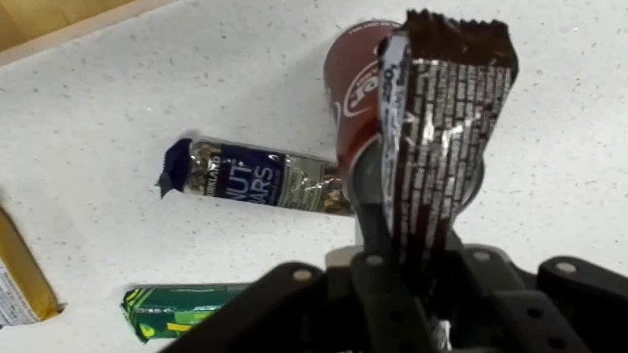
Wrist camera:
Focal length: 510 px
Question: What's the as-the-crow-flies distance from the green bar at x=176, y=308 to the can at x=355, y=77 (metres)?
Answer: 0.223

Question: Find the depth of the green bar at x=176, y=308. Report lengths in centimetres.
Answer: 35.9

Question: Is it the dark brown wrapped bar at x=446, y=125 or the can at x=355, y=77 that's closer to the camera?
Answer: dark brown wrapped bar

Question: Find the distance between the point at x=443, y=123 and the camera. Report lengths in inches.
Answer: 4.7

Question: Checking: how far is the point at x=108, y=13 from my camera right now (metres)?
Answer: 0.284

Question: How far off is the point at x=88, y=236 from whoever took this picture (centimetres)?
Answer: 34.4

